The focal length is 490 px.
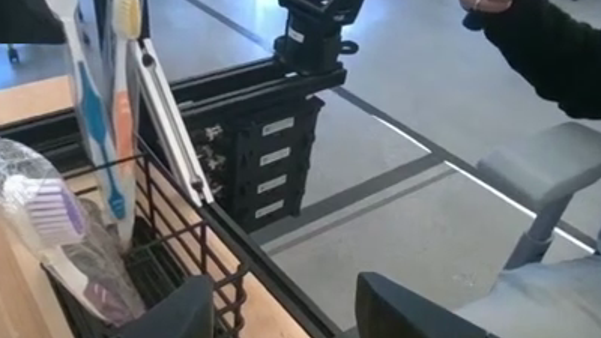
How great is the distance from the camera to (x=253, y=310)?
32.8 centimetres

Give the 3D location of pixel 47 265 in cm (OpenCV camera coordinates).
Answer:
(-8.7, 3.3, 15.6)

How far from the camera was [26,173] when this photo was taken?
0.397 ft

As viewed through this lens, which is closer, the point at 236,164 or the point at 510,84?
the point at 236,164

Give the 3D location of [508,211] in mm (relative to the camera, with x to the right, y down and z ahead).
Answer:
(759, 159, 1875)

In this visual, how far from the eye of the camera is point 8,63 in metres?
2.376

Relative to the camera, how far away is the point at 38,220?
12.9 centimetres

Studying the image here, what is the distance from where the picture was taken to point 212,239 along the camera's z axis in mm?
379

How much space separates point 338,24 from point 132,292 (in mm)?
433

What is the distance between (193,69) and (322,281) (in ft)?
4.687

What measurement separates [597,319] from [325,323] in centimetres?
41.4

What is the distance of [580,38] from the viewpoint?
645mm

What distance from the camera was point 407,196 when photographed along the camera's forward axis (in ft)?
6.173

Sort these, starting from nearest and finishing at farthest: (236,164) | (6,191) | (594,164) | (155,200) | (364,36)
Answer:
(6,191)
(155,200)
(236,164)
(594,164)
(364,36)

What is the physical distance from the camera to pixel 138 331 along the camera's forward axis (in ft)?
0.235

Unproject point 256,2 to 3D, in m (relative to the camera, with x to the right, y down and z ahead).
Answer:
(-0.310, -1.127, 3.357)

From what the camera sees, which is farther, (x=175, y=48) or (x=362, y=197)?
(x=175, y=48)

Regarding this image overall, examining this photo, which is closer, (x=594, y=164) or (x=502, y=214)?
(x=594, y=164)

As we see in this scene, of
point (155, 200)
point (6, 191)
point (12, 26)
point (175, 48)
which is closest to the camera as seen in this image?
point (6, 191)

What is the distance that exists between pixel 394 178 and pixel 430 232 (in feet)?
1.022

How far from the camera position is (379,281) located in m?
0.101

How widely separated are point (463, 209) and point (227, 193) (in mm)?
1442

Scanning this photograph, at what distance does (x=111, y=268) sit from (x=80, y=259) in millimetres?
18
